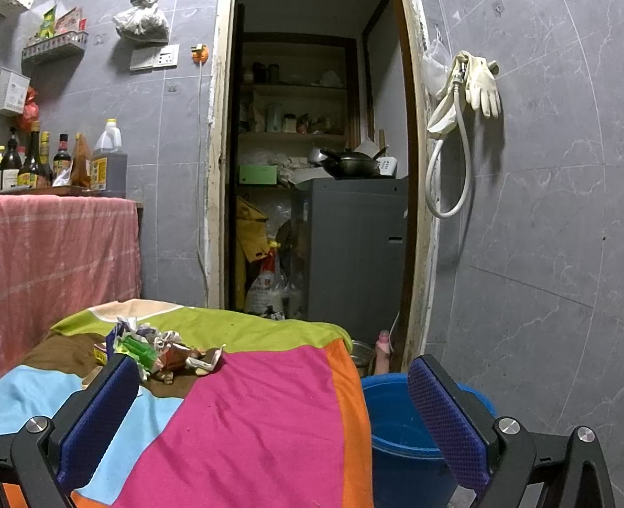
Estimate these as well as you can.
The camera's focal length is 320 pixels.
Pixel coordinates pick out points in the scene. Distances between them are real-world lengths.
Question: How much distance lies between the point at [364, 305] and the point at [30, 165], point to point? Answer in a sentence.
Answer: The distance of the point at [364, 305] from the point at [30, 165] is about 4.6 ft.

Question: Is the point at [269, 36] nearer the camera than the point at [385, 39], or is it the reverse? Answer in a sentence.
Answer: For the point at [269, 36] versus the point at [385, 39], closer to the camera is the point at [385, 39].

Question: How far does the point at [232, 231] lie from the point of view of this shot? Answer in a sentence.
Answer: Judging by eye, the point at [232, 231] is 5.5 ft from the camera.

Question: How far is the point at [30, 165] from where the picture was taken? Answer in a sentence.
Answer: The distance between the lens and the point at [30, 165] is 2.1 ft.

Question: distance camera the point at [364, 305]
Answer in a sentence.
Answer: Measured from the camera, the point at [364, 305] is 4.7 ft away.

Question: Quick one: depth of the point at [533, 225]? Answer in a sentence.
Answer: The depth of the point at [533, 225] is 2.3 ft.

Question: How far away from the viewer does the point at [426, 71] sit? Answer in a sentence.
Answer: From where the picture was taken, the point at [426, 71] is about 3.0 ft away.

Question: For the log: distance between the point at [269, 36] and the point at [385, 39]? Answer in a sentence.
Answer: As the crow flies, the point at [269, 36] to the point at [385, 39] is 3.0 ft.

